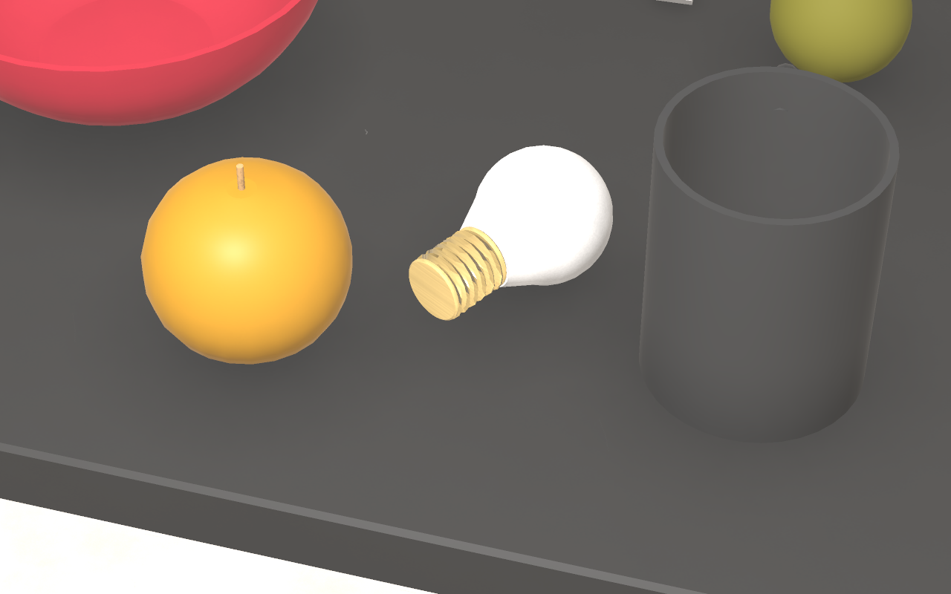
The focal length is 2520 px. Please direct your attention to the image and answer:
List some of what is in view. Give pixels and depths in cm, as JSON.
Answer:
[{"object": "bulb", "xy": [518, 232], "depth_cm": 90.1}]

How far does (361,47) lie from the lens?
1040 mm

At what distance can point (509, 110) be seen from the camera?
3.319ft

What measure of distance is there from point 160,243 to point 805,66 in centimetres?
28.4

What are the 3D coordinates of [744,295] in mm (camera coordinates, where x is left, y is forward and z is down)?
(-89, 834, 0)

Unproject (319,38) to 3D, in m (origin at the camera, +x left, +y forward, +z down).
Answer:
(0.065, 1.044, -0.107)

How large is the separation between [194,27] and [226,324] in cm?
21.6

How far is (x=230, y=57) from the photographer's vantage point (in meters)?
0.95

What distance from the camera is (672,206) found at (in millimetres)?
831

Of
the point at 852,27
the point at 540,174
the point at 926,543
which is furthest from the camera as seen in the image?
the point at 852,27

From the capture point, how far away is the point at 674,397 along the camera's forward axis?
0.88m

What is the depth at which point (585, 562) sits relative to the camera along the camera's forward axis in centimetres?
84.2

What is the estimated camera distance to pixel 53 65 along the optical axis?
93.1 centimetres

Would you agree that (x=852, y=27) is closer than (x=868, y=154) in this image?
No

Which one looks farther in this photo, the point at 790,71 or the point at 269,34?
the point at 269,34

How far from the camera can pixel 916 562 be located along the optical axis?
33.16 inches

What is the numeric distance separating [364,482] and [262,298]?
7.3 cm

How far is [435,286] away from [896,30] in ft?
0.75
